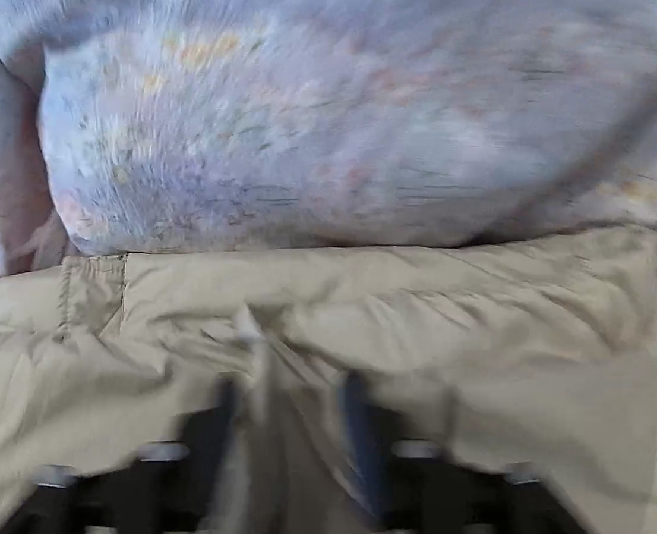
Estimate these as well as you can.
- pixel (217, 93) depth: 12.3 cm
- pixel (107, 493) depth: 5.4 cm
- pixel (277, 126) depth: 12.9 cm
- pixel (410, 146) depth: 13.1 cm
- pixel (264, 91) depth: 12.3 cm
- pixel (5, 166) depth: 14.4 cm
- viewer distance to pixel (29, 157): 15.7 cm
